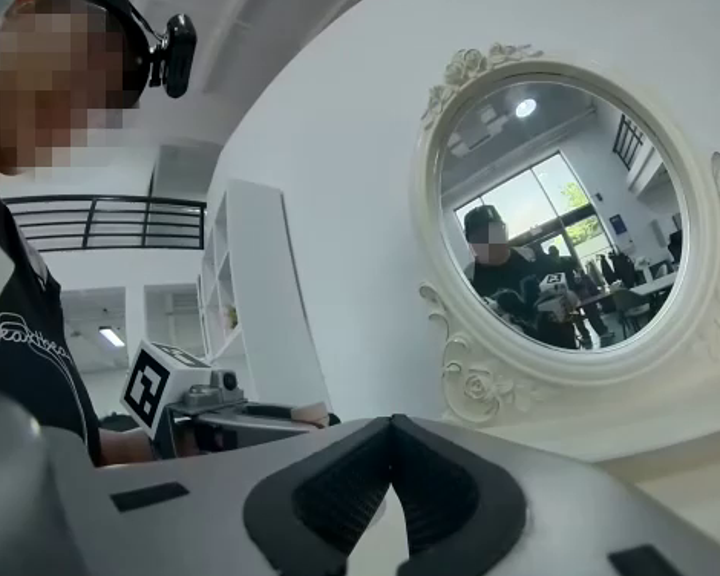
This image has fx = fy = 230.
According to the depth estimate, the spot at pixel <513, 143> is 36 cm from the camera.
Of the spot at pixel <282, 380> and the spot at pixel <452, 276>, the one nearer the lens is the spot at pixel <452, 276>.
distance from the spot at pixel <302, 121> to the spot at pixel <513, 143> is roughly 97 cm
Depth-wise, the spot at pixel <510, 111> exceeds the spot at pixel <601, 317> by 9 cm.
